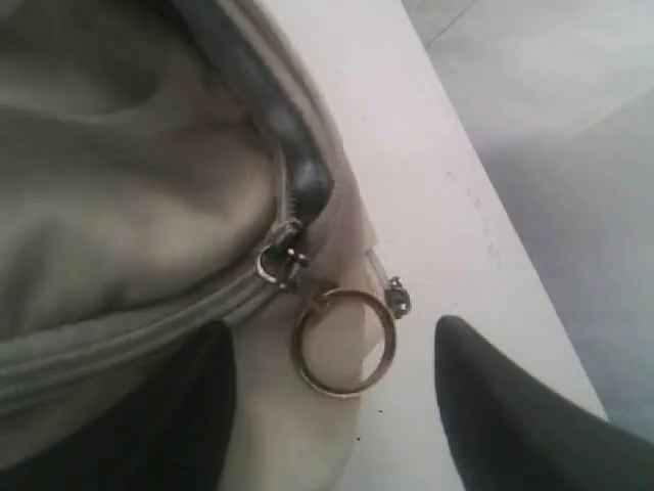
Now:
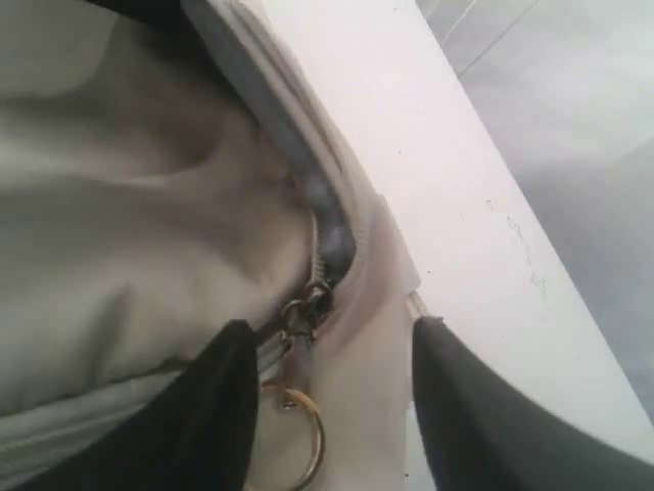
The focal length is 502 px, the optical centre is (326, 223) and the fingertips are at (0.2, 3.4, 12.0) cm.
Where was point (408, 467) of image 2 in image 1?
[360, 428]
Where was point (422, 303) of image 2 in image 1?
[377, 260]
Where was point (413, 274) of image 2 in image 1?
[371, 235]
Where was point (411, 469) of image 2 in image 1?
[365, 429]
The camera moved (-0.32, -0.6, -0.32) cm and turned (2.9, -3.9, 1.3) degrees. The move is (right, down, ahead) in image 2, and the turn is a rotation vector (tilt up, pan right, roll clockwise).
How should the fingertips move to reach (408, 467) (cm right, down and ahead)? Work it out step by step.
In image 1: (360, 428)
Lens distortion: small
With the camera's turn undone = (360, 428) rotated by (-2.9, 3.9, -1.3) degrees = (401, 459)
Disparity in y = 459 − 467 = -8 px, too small to triangulate
Depth by eye ≈ 32.1 cm
Right of the camera ≈ 5.2 cm
Down from the camera ≈ 15.4 cm
From the fingertips = (right, down, depth) − fingertips = (5.2, 15.4, 32.1) − (0.2, 3.4, 12.0) = (5.0, 12.0, 20.1) cm
Between the fingers? no
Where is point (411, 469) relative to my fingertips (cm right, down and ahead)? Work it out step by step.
In image 1: (365, 429)
Lens distortion: small
With the camera's turn undone = (365, 429) rotated by (-2.9, 3.9, -1.3) degrees = (406, 460)
Disparity in y = 460 − 469 = -9 px, too small to triangulate
Depth by eye ≈ 32.1 cm
Right of the camera ≈ 5.4 cm
Down from the camera ≈ 15.5 cm
From the fingertips = (right, down, depth) − fingertips = (5.4, 15.5, 32.1) − (0.2, 3.4, 12.0) = (5.2, 12.1, 20.1) cm
Between the fingers? no
